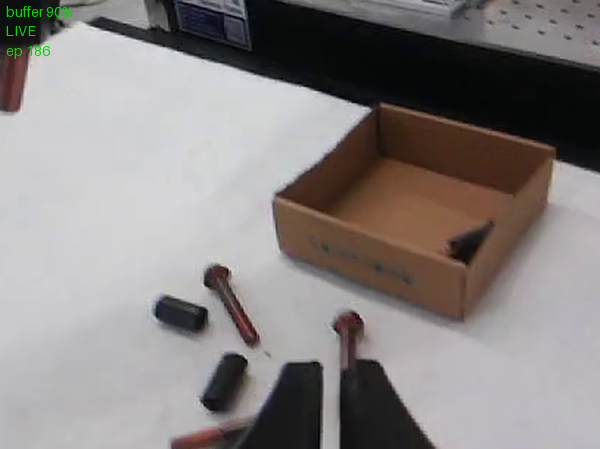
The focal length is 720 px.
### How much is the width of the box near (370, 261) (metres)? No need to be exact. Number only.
0.16

